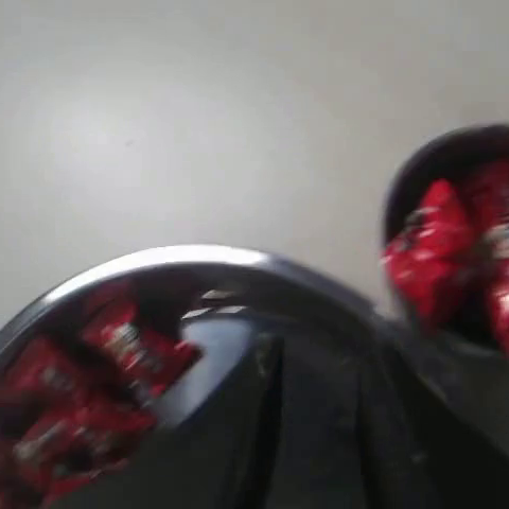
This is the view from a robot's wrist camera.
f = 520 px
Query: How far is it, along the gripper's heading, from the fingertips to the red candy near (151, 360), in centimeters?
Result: 9.0 cm
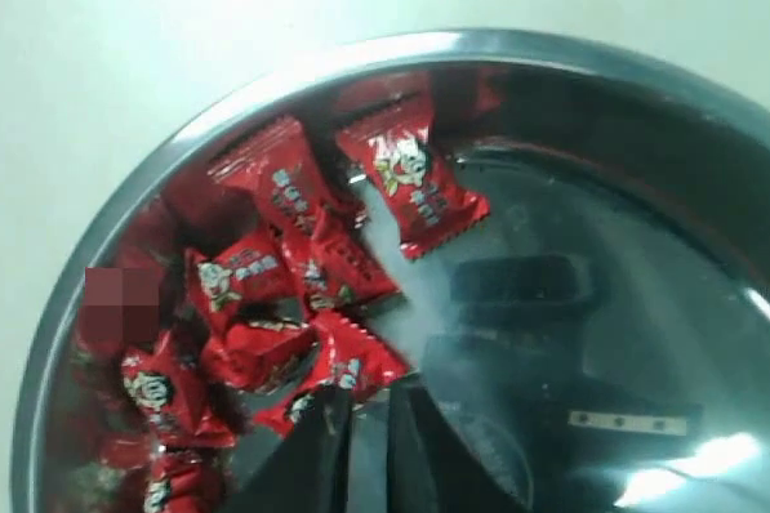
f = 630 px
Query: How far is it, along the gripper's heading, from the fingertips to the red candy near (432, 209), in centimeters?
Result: 6.9 cm
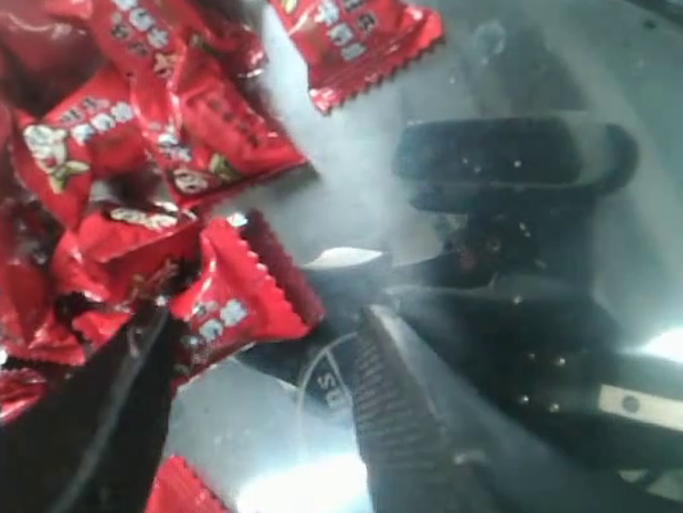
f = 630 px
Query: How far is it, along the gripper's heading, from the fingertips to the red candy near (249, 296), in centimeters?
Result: 0.6 cm
